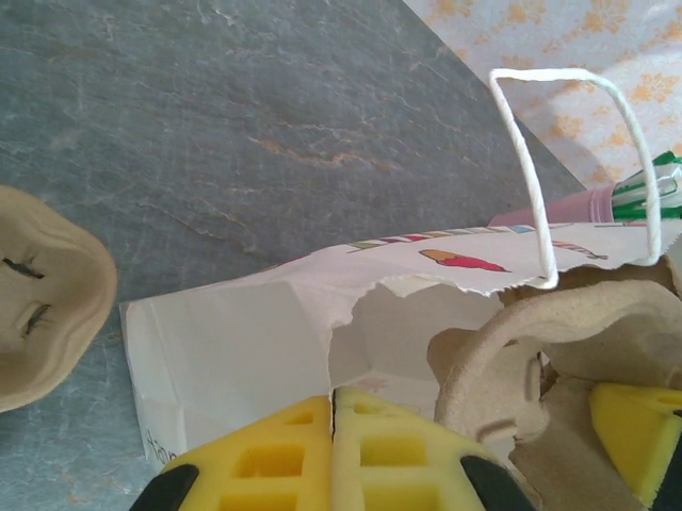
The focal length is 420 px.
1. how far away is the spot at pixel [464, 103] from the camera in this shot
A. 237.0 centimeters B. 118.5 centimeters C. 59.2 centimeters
C.
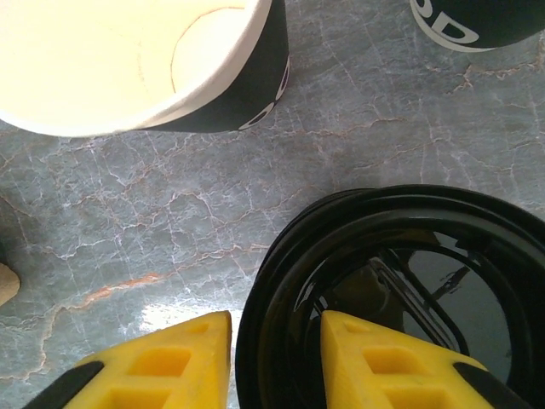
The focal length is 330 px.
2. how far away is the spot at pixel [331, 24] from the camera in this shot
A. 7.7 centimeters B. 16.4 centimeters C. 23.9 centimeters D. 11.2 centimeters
B.
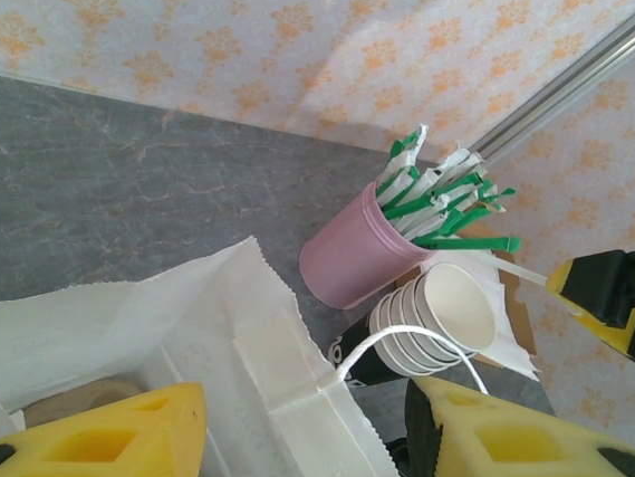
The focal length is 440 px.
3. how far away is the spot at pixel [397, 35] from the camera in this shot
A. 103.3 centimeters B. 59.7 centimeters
B.
